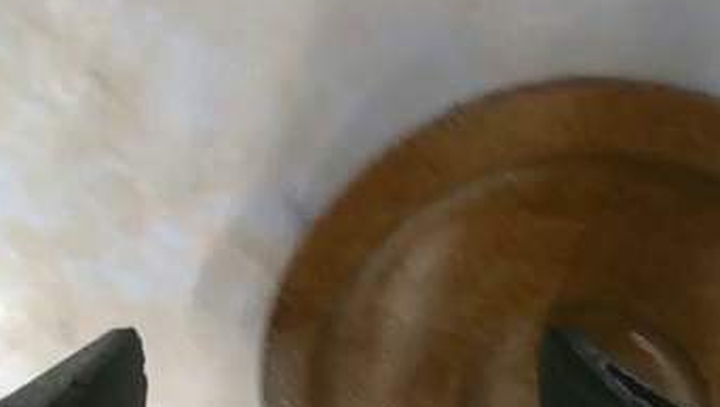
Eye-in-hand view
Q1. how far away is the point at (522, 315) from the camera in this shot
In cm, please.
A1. 15.0

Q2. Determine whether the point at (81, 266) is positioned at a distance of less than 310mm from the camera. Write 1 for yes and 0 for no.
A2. 1

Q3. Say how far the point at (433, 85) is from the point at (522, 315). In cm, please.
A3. 4.0

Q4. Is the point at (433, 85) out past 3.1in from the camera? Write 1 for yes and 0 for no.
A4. 1

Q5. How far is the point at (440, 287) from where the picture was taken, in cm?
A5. 15.2

